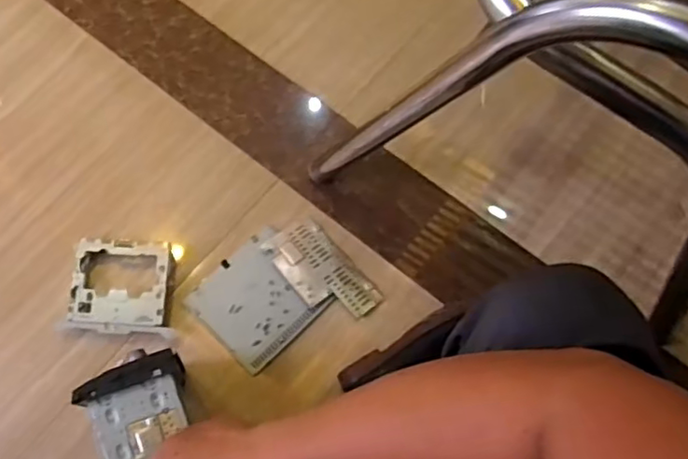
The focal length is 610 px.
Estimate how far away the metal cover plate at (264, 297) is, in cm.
89.3
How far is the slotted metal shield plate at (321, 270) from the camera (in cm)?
90.2
